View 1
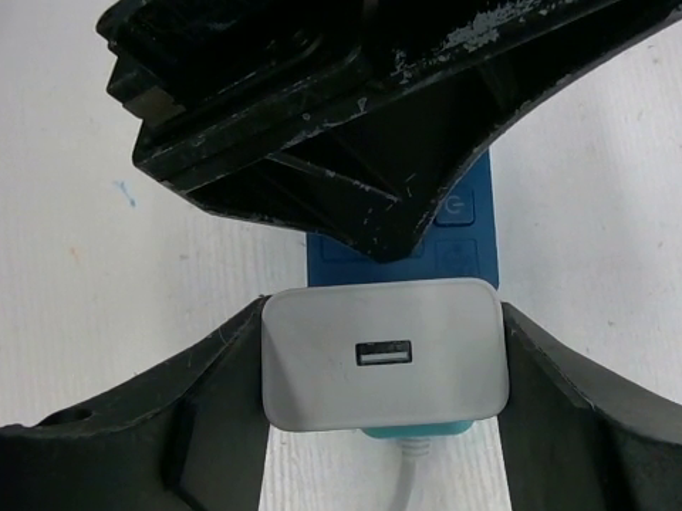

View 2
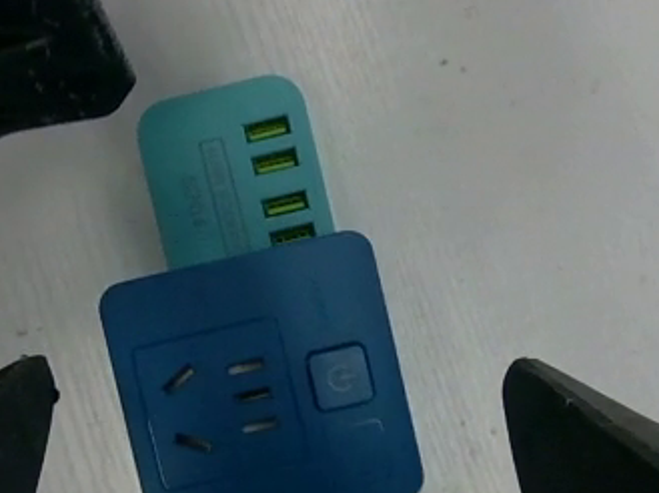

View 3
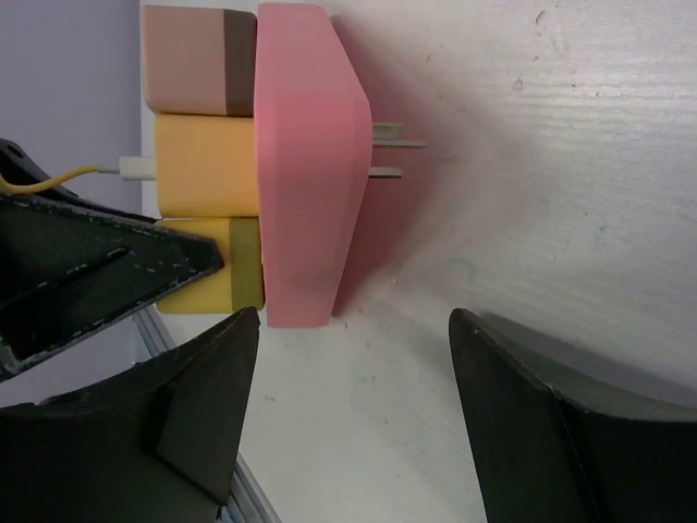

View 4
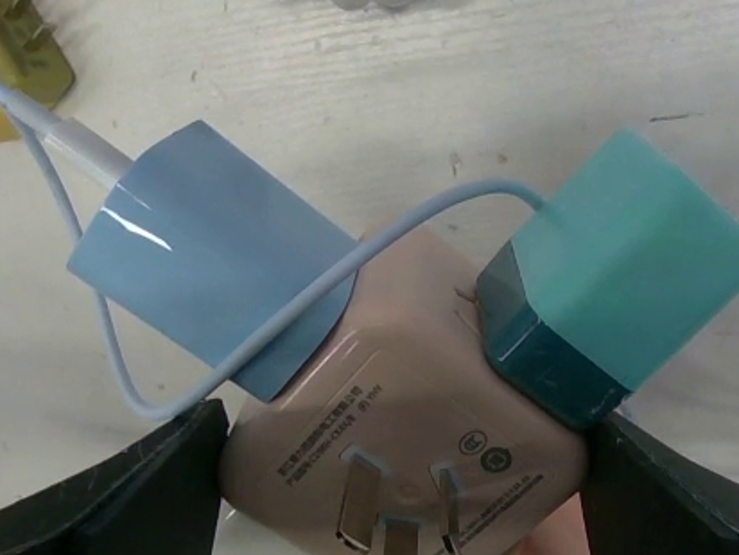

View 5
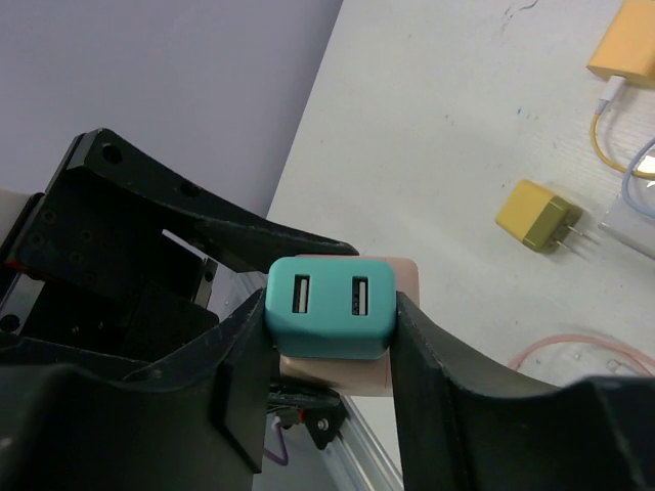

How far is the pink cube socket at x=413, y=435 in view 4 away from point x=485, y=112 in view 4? 11.9 cm
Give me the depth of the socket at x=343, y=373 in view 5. The socket at x=343, y=373 in view 5 sits about 15.7 cm away.
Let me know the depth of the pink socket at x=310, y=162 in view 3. The pink socket at x=310, y=162 in view 3 sits about 11.4 cm away.
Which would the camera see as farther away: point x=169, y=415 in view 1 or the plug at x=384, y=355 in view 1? I think the plug at x=384, y=355 in view 1.
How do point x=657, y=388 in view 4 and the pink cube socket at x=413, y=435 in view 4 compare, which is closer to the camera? The pink cube socket at x=413, y=435 in view 4 is nearer.
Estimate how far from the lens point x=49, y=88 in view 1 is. Roughly 28.6 cm.
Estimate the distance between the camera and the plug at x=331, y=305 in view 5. Depth: 12.2 cm.
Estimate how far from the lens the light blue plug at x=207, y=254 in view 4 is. That's 11.9 cm.
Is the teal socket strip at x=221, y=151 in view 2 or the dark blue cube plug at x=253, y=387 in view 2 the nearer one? Looks like the dark blue cube plug.
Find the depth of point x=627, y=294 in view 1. I'd say 24.7 cm.
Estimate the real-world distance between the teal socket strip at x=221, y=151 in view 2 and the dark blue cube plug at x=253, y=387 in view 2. Around 8.3 cm, point to point.
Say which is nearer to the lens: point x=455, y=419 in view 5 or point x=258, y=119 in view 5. Should be point x=455, y=419 in view 5.
